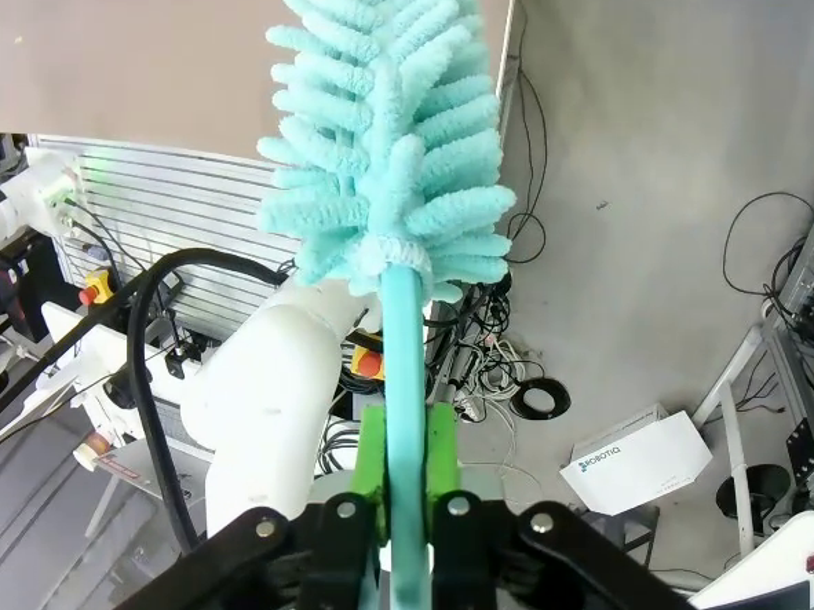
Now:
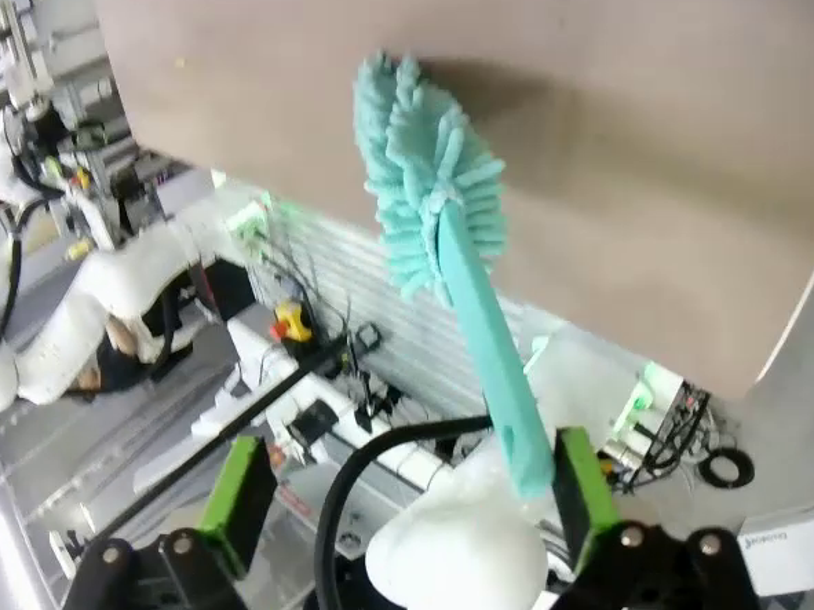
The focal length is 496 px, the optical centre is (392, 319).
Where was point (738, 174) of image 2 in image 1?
hidden
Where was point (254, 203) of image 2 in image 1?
[65, 175]
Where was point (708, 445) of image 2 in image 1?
[516, 378]
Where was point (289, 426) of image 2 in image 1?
[108, 387]
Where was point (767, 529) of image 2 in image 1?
[599, 448]
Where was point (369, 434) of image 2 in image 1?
[182, 381]
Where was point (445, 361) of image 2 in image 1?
[240, 288]
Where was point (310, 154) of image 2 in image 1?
[118, 88]
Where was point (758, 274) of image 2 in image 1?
hidden
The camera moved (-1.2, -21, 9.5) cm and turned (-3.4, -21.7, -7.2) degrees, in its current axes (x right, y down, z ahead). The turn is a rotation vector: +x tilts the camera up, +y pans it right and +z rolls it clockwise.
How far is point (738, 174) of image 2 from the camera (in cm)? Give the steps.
Match in image 1: hidden, so can't triangulate
Estimated depth ≈ 26.3 cm
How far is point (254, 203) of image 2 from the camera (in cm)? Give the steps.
Match in image 1: (65, 175)
Lens distortion: too large to triangulate
Estimated depth ≈ 100.0 cm
